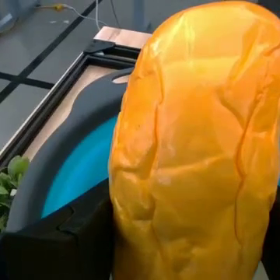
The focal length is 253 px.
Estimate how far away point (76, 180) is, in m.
0.168
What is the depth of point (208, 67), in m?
0.068
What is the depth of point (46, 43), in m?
2.235
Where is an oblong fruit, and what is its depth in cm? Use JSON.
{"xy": [201, 140], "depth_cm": 6.6}
